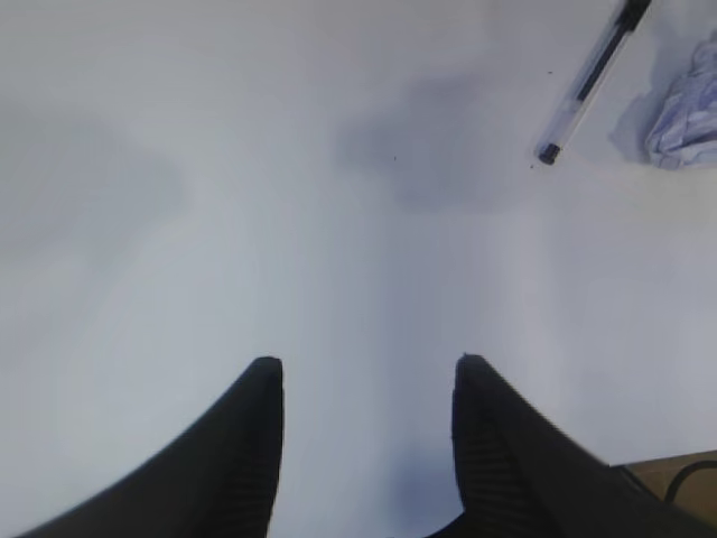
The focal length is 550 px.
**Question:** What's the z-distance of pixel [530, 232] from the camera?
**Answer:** 30.2 centimetres

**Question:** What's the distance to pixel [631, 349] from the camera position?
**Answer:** 31.3 centimetres

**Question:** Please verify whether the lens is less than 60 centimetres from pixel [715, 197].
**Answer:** yes

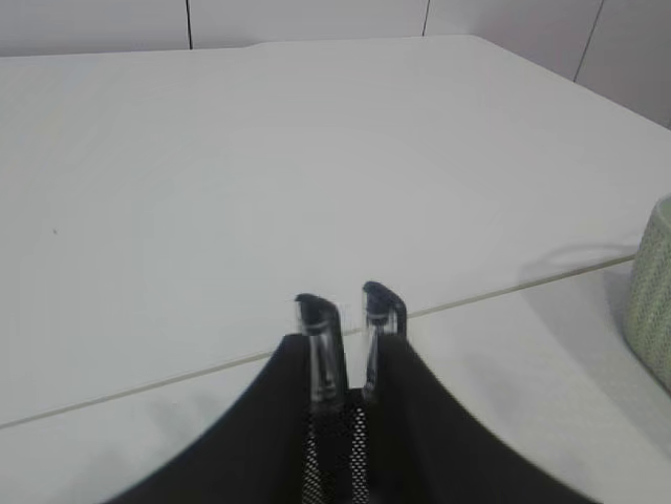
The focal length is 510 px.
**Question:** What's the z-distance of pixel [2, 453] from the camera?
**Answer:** 24.5 centimetres

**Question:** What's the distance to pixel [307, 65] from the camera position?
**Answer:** 74.1 centimetres

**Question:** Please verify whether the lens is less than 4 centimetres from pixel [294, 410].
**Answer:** no

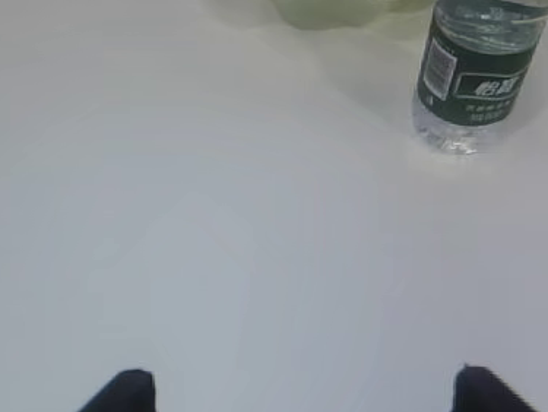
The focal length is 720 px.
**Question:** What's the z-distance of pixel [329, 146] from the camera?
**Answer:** 45.5 centimetres

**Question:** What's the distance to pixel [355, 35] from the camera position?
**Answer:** 51.8 centimetres

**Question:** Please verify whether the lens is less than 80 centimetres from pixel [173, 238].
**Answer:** yes

